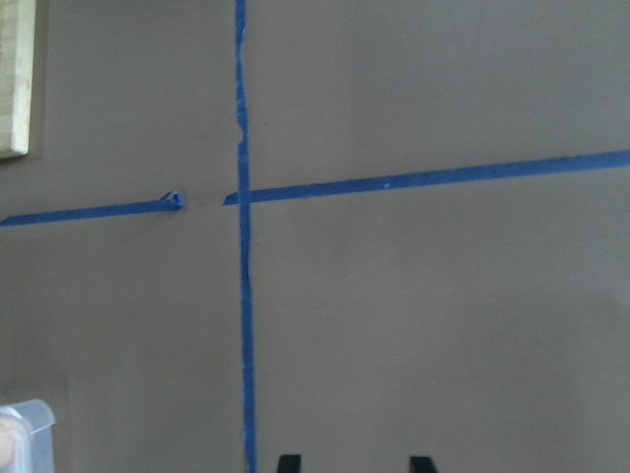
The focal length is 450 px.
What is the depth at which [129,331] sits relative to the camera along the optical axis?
1.256 feet

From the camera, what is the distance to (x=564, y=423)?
281 mm

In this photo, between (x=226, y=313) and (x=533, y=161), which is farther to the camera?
(x=226, y=313)

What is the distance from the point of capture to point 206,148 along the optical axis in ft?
1.235

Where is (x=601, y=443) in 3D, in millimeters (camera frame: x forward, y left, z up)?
(274, -173, -127)

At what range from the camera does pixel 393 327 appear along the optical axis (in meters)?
0.318

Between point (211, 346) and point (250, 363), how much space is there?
0.118 feet

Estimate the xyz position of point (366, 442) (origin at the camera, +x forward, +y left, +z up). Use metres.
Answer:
(0.316, -0.035, -0.144)

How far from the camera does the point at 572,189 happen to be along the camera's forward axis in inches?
11.47

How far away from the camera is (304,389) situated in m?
0.333

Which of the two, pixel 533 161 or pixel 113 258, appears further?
pixel 113 258

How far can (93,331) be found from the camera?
0.394 metres

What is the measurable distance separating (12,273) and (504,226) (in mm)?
432

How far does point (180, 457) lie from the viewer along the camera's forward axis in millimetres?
358

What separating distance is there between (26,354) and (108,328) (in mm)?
95

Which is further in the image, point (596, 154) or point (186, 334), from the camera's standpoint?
point (186, 334)

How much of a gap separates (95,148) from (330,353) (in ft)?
0.911

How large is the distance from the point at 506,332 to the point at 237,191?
22.1cm

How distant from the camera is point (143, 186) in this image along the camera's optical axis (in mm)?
391

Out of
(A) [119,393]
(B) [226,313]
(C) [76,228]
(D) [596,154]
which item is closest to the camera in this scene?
(D) [596,154]

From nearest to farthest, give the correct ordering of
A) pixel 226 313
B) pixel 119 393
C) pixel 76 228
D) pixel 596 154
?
pixel 596 154, pixel 226 313, pixel 119 393, pixel 76 228

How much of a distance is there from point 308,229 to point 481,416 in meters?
0.173

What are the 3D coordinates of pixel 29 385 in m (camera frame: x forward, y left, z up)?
(0.409, 0.259, -0.136)
